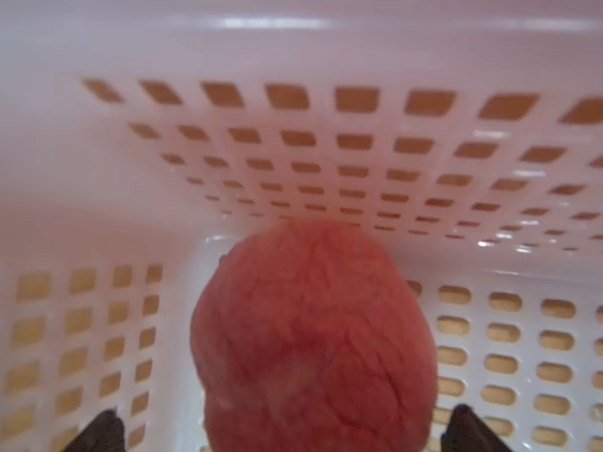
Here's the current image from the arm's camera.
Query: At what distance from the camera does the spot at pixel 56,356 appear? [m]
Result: 0.106 m
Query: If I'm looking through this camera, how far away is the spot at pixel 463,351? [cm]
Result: 14.0 cm
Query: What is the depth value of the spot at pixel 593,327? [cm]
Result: 13.4 cm
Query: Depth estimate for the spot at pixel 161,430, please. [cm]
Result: 15.3 cm
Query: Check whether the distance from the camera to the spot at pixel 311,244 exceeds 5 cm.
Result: Yes
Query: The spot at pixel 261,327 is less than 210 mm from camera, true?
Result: Yes
